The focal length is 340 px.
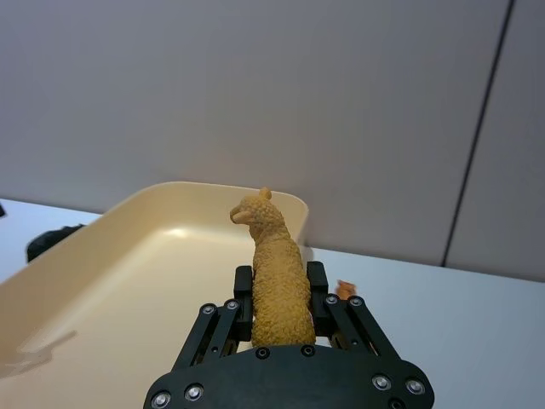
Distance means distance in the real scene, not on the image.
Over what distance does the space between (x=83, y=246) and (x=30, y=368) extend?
13.1 centimetres

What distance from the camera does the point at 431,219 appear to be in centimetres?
41.7

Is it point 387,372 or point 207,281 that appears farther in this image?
point 207,281

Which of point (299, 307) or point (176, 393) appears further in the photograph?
point (299, 307)

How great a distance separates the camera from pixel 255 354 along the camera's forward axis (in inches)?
4.50

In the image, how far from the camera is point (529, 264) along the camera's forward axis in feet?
1.331

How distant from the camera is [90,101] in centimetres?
48.3

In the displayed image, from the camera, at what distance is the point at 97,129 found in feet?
1.661

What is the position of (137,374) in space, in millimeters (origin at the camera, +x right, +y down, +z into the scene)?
(-129, 163, 320)

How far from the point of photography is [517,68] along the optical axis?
31.0 cm

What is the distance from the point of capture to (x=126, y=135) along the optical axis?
1.623ft

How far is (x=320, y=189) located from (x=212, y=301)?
19.7 centimetres

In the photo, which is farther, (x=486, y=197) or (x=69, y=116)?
(x=69, y=116)

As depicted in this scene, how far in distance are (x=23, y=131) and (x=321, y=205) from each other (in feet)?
1.657

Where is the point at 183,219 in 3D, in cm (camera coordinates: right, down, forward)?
(-13.6, 2.3, 51.9)

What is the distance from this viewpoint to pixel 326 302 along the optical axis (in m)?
0.150
